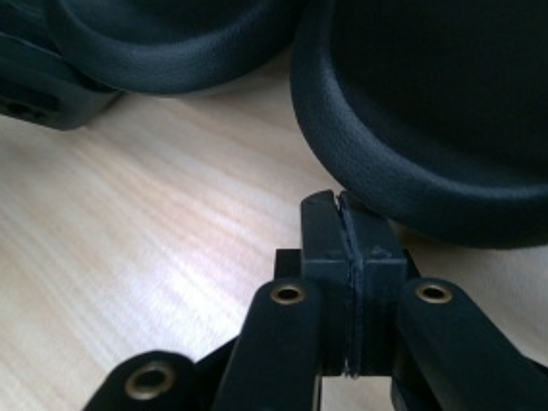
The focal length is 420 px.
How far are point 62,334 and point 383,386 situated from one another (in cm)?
10.2

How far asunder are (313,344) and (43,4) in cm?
12.0

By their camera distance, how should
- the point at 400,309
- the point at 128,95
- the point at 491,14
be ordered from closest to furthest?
the point at 400,309
the point at 491,14
the point at 128,95

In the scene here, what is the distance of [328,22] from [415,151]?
0.117 feet

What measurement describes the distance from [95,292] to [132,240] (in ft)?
0.067

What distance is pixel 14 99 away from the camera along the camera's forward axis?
4.87 inches

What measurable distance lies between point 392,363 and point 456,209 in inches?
1.29

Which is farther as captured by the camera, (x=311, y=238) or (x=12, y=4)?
(x=12, y=4)

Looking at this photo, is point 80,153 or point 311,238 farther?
point 80,153

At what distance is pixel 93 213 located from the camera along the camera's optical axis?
14.6cm

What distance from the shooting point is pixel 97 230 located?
144mm

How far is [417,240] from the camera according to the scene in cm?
12.0

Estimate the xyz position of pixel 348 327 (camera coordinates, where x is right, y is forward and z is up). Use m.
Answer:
(0.014, 0.077, -0.022)

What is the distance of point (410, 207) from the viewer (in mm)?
85

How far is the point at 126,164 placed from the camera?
0.480ft

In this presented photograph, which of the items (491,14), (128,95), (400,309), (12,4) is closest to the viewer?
(400,309)

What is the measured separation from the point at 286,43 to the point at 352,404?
100 mm

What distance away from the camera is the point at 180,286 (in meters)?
0.133

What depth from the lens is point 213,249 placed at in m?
0.133

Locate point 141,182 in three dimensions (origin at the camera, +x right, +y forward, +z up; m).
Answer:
(-0.044, 0.144, 0.008)

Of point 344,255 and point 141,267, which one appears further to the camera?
point 141,267

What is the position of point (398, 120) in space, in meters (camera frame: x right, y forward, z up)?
(0.027, 0.087, 0.018)

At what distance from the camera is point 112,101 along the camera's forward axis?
6.00 inches
